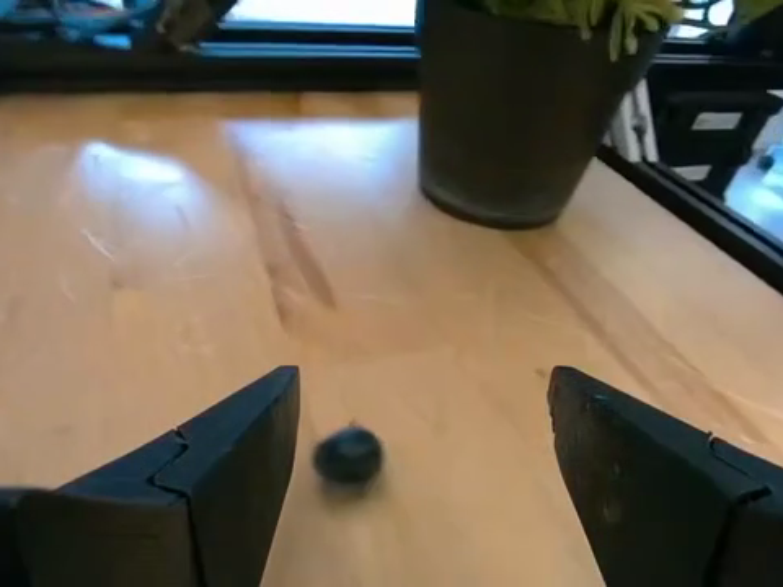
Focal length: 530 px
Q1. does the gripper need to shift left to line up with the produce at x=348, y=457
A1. yes

